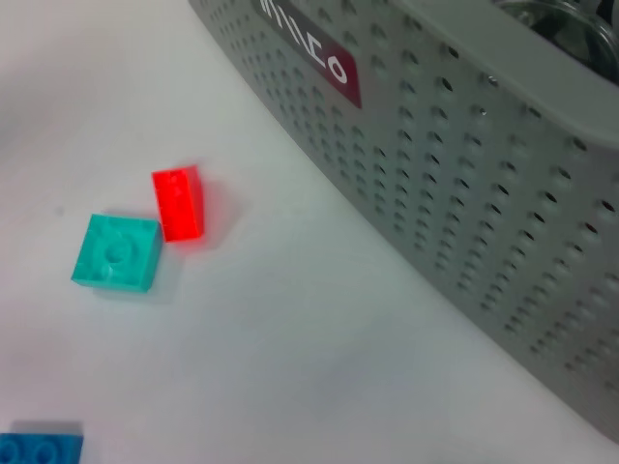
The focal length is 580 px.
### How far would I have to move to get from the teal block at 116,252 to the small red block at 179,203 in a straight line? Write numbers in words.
three centimetres

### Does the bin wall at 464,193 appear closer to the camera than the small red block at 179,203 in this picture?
yes

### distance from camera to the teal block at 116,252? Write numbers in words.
twenty-five centimetres

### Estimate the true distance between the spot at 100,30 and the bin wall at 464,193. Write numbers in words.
twenty-five centimetres

